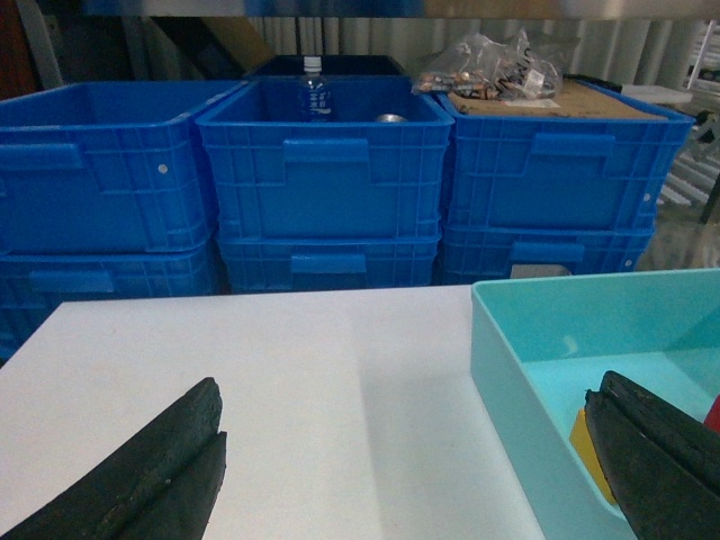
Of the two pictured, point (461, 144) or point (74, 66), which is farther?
point (74, 66)

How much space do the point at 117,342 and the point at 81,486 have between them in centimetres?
51.0

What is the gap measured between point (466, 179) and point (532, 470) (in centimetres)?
41.6

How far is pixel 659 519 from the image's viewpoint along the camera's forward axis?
8.3 centimetres

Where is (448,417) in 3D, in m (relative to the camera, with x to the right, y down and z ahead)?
(0.070, 0.124, 0.415)

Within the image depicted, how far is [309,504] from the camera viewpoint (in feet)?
1.125

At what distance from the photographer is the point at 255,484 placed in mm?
358

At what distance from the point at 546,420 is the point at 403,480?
13.3 cm

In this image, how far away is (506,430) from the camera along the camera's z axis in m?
0.371

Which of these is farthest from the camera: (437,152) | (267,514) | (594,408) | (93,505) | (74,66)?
(74,66)

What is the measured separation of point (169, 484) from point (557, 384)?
43.2 cm

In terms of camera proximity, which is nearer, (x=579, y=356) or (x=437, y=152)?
(x=579, y=356)

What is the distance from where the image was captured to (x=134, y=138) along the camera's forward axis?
1.652ft

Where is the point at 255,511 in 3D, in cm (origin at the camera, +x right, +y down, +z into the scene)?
(-8.6, 17.1, 33.8)

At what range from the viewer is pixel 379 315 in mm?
560

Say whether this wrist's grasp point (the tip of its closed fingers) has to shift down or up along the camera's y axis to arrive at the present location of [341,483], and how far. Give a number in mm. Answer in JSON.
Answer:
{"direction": "down", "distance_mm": 136}

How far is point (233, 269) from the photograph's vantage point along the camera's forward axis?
0.645 m

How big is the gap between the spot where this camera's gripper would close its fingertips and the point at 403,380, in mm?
368

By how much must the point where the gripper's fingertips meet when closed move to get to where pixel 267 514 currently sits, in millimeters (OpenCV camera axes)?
(-86, 150, 236)

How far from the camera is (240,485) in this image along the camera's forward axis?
0.357 m

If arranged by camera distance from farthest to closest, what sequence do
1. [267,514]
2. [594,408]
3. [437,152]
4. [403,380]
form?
[437,152] > [403,380] > [267,514] > [594,408]

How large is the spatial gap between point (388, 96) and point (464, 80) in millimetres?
195

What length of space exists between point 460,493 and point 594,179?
48.0 cm

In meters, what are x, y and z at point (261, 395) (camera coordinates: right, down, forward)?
(-0.107, 0.110, 0.443)

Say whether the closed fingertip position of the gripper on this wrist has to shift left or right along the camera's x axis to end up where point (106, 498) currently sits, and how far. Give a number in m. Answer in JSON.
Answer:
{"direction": "left", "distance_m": 0.047}

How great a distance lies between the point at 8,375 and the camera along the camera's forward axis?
47.0cm

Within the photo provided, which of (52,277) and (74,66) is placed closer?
(52,277)
